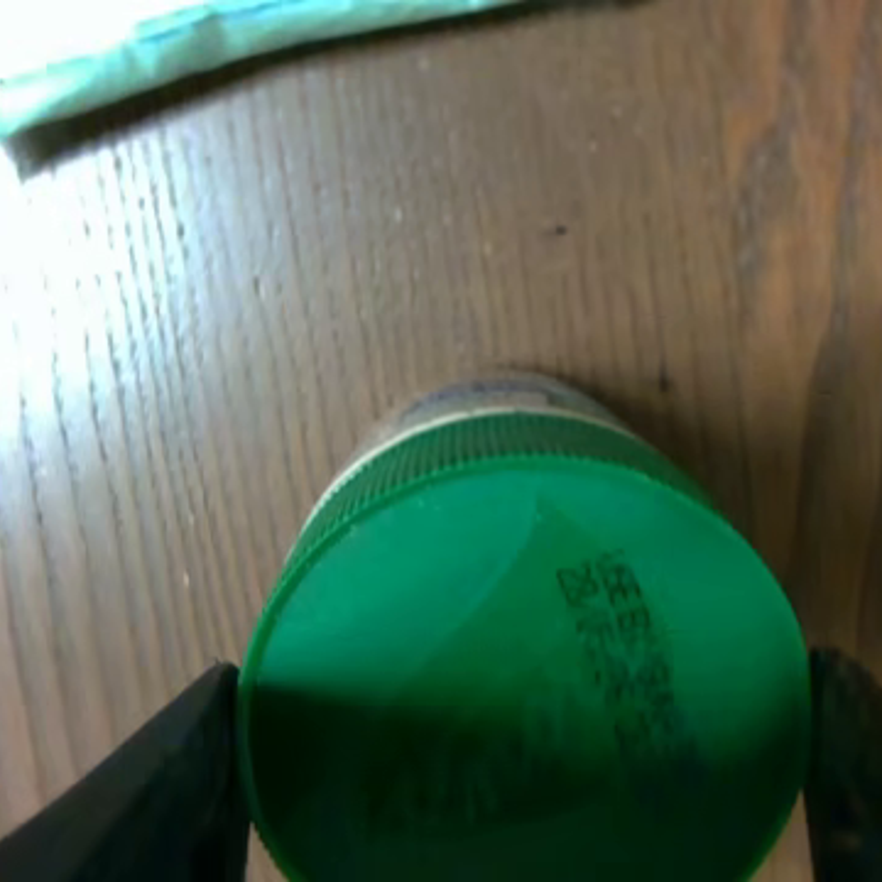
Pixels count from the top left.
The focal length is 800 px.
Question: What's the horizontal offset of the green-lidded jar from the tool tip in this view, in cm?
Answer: 0.2 to the right

